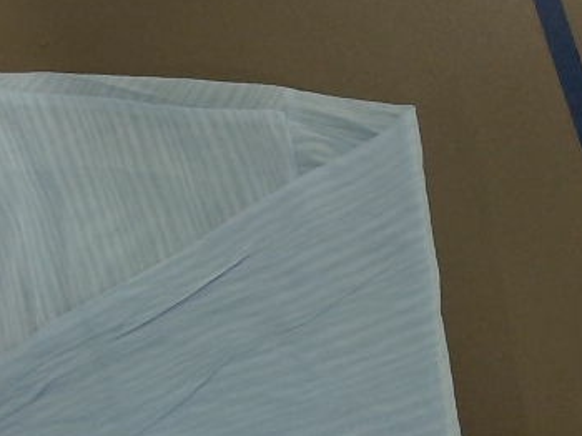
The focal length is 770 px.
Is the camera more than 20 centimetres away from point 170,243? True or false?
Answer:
True.
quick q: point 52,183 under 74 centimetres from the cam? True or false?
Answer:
True.
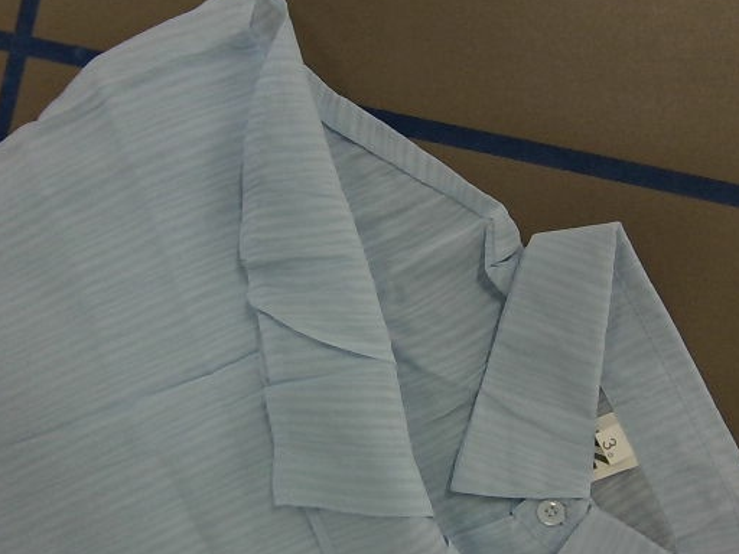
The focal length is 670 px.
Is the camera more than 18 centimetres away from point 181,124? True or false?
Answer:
True.
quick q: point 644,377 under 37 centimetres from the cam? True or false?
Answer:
True.
